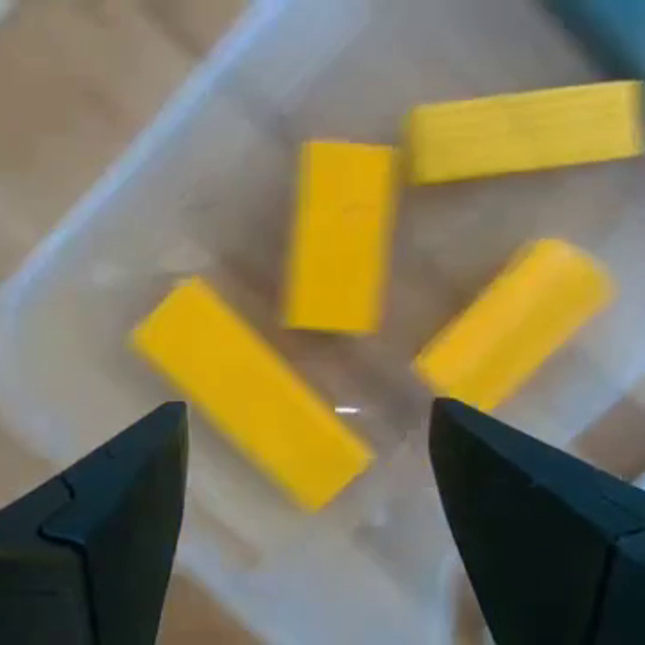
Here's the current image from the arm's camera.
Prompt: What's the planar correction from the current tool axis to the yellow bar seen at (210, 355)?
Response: 2.6 cm to the left, then 2.2 cm down

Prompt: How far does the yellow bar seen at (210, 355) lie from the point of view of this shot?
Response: 19.4 cm

